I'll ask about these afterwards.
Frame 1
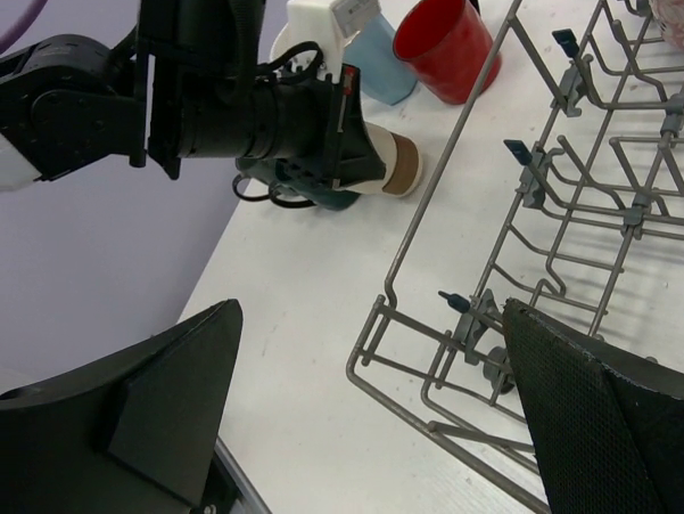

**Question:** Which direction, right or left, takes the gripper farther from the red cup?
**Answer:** Left

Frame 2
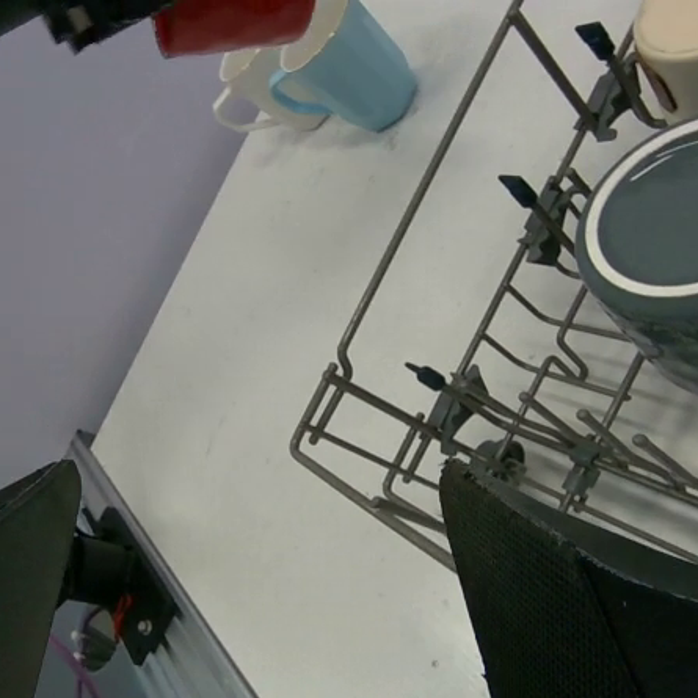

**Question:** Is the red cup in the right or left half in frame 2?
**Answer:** Left

